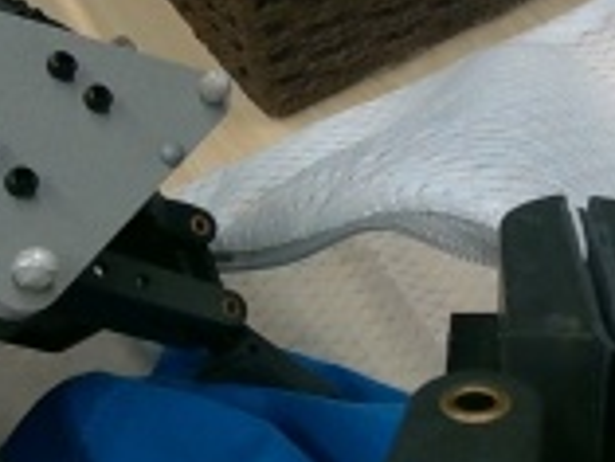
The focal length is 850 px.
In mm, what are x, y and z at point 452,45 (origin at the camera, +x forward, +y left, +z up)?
(357, -62, 79)

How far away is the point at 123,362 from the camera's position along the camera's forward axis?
28.4cm

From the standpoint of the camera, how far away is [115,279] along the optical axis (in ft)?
0.656

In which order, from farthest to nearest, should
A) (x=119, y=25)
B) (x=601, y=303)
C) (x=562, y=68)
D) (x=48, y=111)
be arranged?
(x=119, y=25) > (x=562, y=68) > (x=48, y=111) > (x=601, y=303)

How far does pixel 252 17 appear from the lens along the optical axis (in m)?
0.308

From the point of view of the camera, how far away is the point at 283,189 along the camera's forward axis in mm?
306

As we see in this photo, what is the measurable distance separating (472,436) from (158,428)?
0.148 m

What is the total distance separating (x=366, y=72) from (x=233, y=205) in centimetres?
7.9

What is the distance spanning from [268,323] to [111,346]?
0.157 feet

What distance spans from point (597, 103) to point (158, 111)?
0.724 feet

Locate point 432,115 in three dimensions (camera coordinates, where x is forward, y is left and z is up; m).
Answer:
(0.321, -0.048, 0.044)

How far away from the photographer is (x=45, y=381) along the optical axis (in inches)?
11.22

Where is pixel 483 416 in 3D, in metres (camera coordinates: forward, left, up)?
(0.069, -0.014, -0.015)

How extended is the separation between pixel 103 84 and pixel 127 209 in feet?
0.063

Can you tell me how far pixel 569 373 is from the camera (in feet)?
0.246

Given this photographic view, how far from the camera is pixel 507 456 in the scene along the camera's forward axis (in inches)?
2.51

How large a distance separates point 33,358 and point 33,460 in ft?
0.258

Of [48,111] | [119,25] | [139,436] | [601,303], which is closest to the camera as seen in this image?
[601,303]

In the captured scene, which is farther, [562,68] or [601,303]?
[562,68]

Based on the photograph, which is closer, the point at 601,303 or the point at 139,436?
the point at 601,303

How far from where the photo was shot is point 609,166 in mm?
295

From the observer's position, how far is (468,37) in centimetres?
35.9
